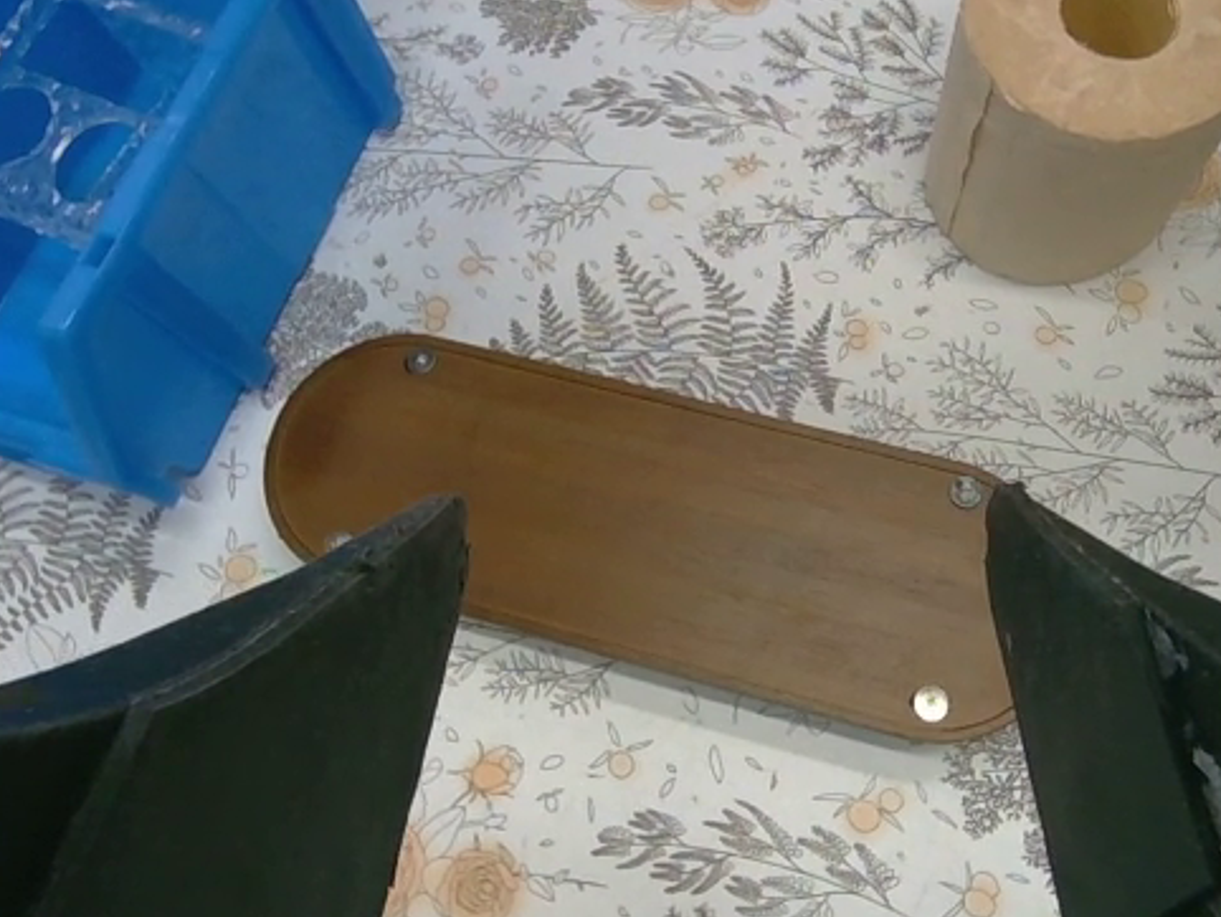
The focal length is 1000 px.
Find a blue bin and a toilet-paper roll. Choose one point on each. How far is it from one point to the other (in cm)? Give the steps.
Blue bin: at (92, 348), depth ≈ 32.5 cm
Toilet-paper roll: at (1118, 36), depth ≈ 36.1 cm
Difference in the image plane ≈ 37.0 cm
Depth difference = 36.1 − 32.5 = 3.6 cm
Total distance = √(difference in the image plane² + depth difference²) = √(37.0² + 3.6²) = 37.2 cm
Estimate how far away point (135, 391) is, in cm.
35.3
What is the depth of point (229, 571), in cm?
39.7
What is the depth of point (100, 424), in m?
0.338
